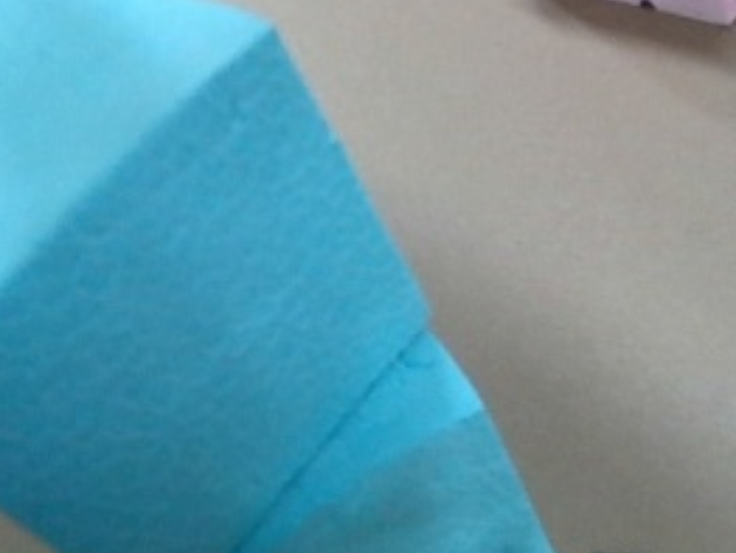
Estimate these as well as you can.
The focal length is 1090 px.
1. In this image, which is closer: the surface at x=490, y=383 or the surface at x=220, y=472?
the surface at x=220, y=472
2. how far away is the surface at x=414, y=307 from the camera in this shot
~165 millimeters
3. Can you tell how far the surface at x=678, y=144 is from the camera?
~258 millimeters
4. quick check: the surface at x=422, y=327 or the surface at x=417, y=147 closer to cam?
the surface at x=422, y=327
